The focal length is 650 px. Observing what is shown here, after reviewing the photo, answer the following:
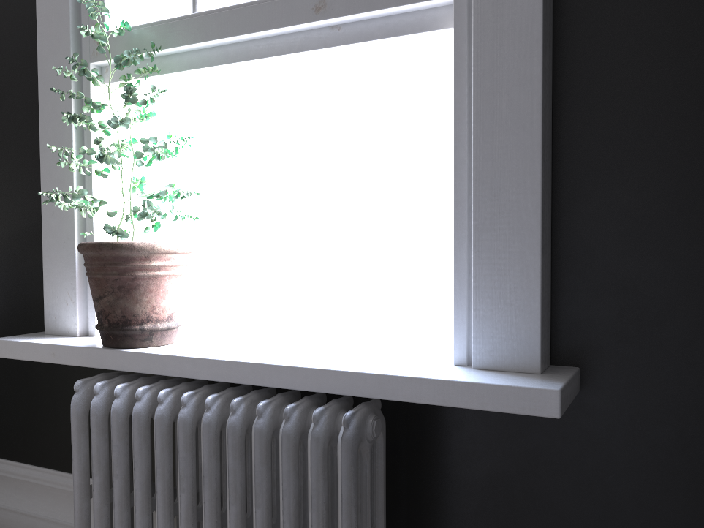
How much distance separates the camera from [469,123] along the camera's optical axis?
1.74m

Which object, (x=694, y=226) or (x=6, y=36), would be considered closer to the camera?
(x=694, y=226)

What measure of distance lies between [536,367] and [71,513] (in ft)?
6.57

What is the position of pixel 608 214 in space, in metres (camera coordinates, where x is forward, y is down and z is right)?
(1.67, -0.13, 0.66)

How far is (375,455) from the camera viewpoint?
177cm

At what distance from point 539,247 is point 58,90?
5.12ft

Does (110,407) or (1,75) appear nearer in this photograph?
(110,407)

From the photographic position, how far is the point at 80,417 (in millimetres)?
2048

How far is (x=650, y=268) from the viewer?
163 centimetres

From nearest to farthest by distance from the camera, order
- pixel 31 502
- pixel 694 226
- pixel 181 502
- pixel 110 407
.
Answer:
pixel 694 226 < pixel 181 502 < pixel 110 407 < pixel 31 502

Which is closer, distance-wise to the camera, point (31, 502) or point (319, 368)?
point (319, 368)

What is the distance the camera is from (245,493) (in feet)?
5.88

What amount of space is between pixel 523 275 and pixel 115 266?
1.24 m

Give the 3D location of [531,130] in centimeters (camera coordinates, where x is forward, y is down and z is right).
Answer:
(162, -33, 45)

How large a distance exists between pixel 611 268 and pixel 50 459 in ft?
7.55

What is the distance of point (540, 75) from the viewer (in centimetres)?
160

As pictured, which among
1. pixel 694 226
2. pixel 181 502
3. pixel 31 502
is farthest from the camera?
pixel 31 502

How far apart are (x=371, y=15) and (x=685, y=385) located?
1305mm

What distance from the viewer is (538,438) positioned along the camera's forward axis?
5.80 feet

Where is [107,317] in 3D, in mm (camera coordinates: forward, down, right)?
(2084, 170, -781)

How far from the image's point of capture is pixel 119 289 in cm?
205

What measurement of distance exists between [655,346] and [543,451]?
1.35ft

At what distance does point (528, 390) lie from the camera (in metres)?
1.48
